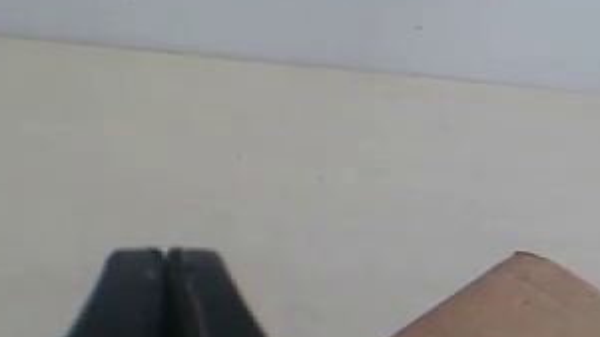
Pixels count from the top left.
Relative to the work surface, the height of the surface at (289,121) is 0 cm.
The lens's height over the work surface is 28 cm.
